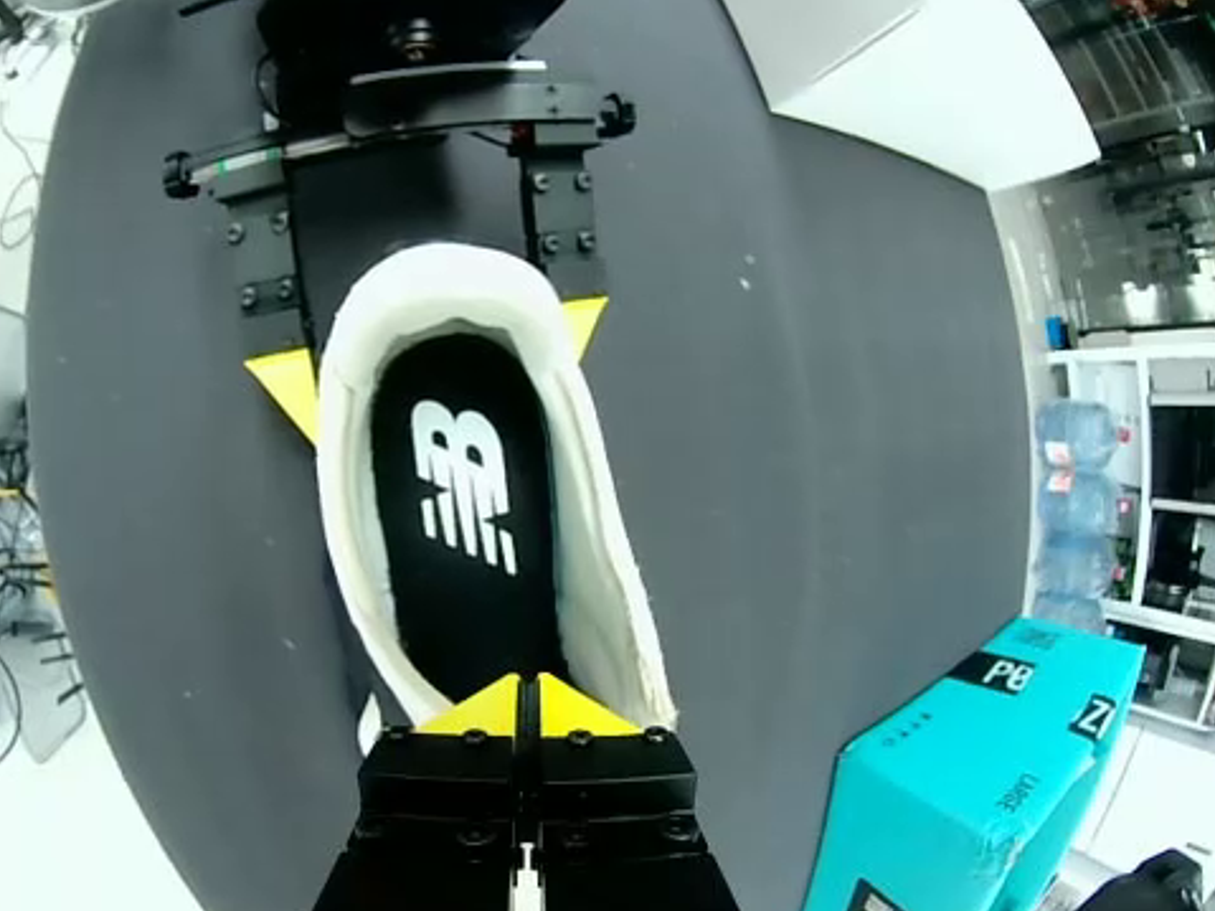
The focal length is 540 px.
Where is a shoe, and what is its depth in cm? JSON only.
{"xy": [485, 567], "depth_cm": 17.8}
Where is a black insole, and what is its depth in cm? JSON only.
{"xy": [457, 419], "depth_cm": 17.2}
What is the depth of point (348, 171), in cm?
19.3
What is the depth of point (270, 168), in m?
0.123
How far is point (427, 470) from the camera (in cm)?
17.3
